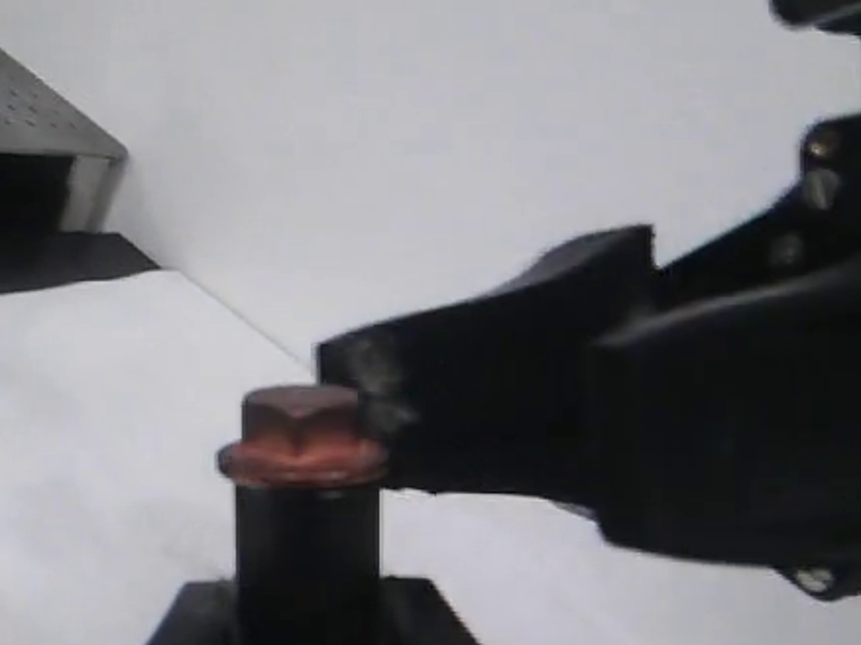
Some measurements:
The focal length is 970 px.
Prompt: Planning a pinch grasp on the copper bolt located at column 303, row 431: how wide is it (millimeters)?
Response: about 15 millimeters

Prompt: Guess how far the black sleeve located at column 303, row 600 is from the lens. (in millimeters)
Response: about 106 millimeters

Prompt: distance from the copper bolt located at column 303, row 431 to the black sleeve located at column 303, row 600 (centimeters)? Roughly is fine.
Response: about 2 centimeters

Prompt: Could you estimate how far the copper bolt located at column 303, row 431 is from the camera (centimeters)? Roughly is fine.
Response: about 11 centimeters

